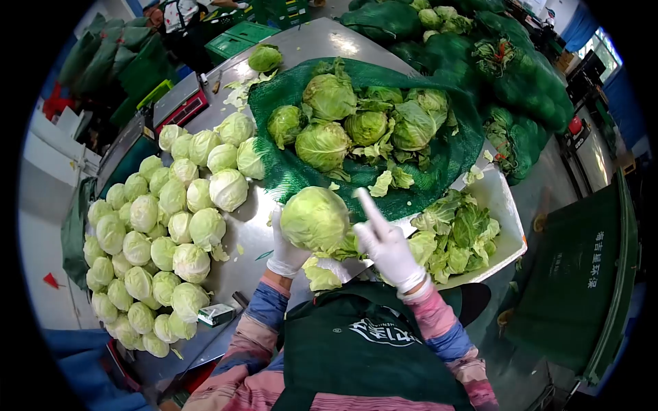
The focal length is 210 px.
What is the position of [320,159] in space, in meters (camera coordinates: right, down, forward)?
(-0.047, -0.133, 0.553)

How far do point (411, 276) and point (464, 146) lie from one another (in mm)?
588

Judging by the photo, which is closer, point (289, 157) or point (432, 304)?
point (432, 304)

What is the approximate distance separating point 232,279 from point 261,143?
432 millimetres

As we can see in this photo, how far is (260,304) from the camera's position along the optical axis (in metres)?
0.34

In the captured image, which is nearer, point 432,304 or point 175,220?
point 432,304

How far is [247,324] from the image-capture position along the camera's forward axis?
12.38 inches

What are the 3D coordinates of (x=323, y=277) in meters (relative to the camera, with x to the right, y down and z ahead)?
(-0.041, 0.192, 0.575)

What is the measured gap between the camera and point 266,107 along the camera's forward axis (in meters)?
0.63

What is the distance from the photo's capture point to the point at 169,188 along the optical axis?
0.50 meters

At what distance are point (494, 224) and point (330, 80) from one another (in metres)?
0.93

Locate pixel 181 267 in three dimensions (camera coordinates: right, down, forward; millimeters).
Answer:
(-456, 170, 473)

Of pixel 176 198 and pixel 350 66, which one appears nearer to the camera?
pixel 176 198

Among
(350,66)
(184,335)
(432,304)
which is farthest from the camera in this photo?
(350,66)

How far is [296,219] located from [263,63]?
2.717 feet

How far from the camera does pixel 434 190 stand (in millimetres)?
578

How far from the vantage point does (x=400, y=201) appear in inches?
22.57

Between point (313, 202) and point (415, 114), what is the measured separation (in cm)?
44.1

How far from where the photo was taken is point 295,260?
0.38 m

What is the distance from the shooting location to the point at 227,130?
1.977 feet

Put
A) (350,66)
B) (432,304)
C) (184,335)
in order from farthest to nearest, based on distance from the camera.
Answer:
1. (350,66)
2. (184,335)
3. (432,304)

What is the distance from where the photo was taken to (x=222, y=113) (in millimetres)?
743

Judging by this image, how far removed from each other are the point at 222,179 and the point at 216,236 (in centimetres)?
17.3
